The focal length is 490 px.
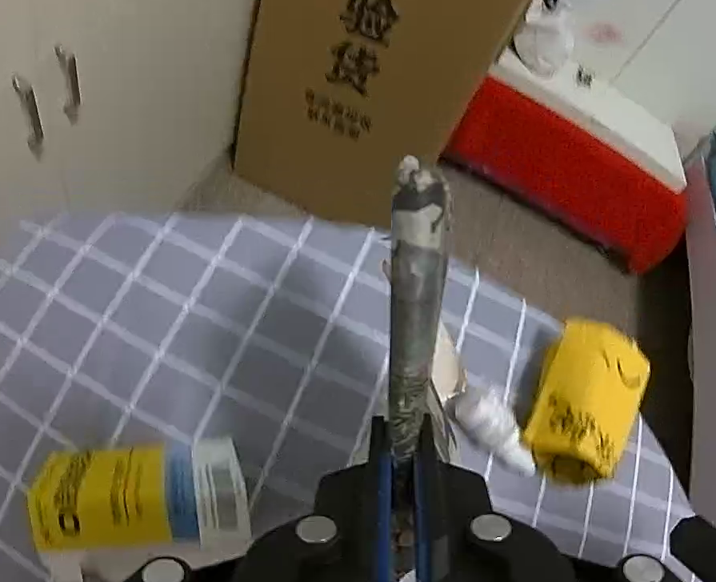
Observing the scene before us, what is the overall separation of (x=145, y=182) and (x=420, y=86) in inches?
21.38

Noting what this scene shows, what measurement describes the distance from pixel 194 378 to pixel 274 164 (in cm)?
96.2

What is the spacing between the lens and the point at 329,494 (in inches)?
3.51

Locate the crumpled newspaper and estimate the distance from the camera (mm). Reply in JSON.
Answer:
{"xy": [418, 285], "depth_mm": 90}

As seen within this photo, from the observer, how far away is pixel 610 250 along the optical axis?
1.488 m

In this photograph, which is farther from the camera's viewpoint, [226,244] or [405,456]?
[226,244]

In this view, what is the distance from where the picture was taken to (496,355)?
0.988 ft

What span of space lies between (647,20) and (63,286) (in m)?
1.548

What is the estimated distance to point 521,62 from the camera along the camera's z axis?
1.165m

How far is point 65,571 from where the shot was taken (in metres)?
0.150

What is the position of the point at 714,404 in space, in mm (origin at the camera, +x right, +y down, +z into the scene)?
(771, 244, 845)

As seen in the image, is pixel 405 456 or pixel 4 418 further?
pixel 4 418

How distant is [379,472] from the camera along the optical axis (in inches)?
3.66

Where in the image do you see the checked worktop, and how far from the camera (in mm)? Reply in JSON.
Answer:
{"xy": [135, 333], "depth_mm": 247}

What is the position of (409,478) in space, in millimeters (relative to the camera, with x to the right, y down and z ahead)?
(11, 41, 102)

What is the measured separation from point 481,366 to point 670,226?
1266 millimetres

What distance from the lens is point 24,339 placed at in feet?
0.738

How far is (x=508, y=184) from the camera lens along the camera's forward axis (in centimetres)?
136.1
